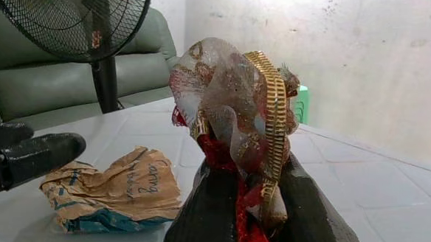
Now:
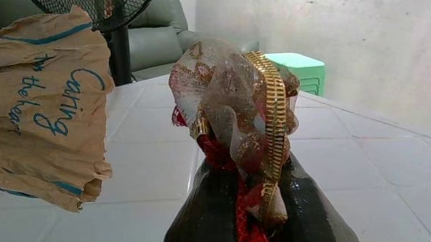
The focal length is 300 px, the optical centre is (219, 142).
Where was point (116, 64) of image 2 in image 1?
[104, 92]
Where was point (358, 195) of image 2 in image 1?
hidden
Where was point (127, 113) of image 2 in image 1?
[110, 140]
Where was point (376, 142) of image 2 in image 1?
[348, 165]
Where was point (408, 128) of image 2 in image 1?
[379, 151]
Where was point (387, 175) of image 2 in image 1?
[356, 198]
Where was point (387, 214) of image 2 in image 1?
hidden
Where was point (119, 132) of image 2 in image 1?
[101, 160]
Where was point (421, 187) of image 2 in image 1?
[387, 209]
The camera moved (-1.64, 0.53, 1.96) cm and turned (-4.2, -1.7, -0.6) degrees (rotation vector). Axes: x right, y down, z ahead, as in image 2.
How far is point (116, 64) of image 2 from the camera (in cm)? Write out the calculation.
In image 1: (104, 92)
Lens distortion: small
Corrected for the turn = (104, 92) rotated by (4.2, 1.7, 0.6) degrees = (113, 69)
Shift in y = 69 - 64 = 5 px, too small to triangulate
Depth by eye ~ 76.6 cm
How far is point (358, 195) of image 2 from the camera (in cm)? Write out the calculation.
In image 1: hidden, so can't triangulate
Depth by eye ~ 31.1 cm
